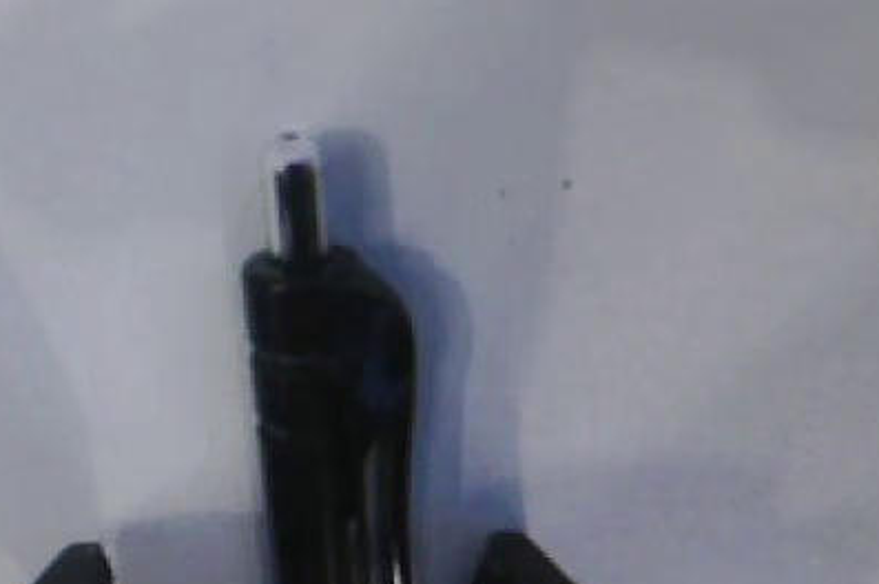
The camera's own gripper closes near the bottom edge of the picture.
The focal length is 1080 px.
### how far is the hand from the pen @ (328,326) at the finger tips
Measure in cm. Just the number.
3.6

